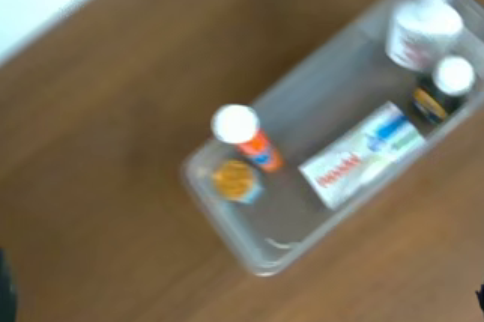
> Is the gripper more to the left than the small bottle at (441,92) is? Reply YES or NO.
YES
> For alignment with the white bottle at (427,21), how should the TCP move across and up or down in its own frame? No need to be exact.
right by 16 cm / down by 7 cm
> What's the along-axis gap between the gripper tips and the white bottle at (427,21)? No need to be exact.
approx. 38 cm
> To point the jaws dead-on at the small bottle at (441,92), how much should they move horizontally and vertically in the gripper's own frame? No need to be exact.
right by 17 cm / down by 12 cm
